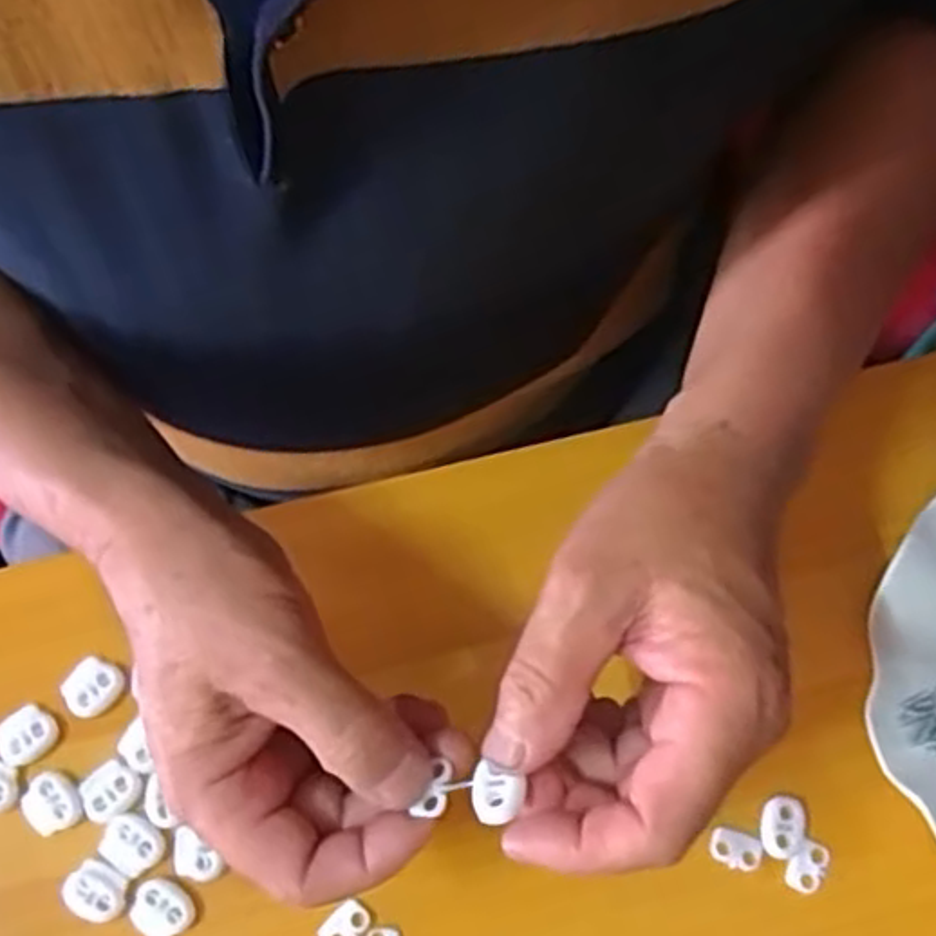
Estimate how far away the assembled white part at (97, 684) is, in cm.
39.9
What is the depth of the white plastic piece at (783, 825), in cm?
38.6
